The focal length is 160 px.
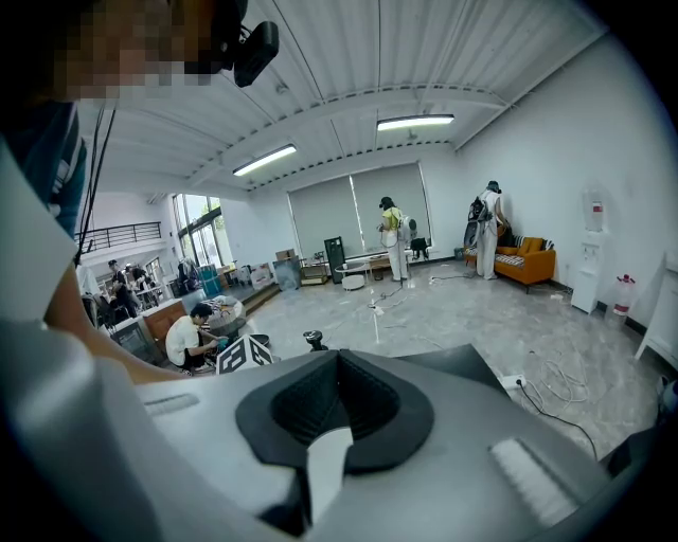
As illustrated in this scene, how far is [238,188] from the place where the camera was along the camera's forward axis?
3.757 m

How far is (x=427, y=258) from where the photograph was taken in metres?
3.904

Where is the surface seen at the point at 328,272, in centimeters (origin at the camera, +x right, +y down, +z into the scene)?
(-26.0, 3.5, 438.7)

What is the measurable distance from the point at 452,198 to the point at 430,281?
8.200 ft

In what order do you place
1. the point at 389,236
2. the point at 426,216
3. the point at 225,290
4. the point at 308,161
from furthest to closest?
the point at 225,290 > the point at 426,216 > the point at 308,161 > the point at 389,236

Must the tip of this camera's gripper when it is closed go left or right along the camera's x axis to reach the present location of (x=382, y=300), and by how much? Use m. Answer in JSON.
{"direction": "right", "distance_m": 0.732}

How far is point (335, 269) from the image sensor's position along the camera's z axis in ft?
11.367

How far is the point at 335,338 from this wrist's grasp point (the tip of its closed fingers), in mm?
1885

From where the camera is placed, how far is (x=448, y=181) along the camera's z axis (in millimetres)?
3352

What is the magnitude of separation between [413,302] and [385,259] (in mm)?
1591

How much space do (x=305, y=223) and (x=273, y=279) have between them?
196.6cm

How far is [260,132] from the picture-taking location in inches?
74.05

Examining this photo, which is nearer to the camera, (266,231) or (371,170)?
(371,170)

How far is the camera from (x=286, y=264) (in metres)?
4.078

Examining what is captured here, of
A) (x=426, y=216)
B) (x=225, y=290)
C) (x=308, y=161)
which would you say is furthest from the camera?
(x=225, y=290)

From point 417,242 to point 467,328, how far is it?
2.829 metres

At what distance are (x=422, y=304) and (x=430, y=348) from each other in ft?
2.956

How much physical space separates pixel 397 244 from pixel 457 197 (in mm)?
2514

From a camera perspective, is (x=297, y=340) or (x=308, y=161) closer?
(x=297, y=340)

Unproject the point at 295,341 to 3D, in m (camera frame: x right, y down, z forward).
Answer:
(-0.552, 0.895, 1.912)

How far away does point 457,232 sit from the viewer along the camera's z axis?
360.8cm

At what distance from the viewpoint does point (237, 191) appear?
3.749 meters

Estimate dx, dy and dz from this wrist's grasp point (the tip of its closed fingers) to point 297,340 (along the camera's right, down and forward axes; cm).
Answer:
(-52.1, 83.4, 182.3)

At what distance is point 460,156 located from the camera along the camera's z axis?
302.7 centimetres

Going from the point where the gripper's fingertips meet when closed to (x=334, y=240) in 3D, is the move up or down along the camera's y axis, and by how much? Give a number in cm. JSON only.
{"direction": "up", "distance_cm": 75.6}

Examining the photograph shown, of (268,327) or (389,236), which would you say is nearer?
(268,327)

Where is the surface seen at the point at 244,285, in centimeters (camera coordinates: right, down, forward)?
(-298.1, 44.3, 464.3)
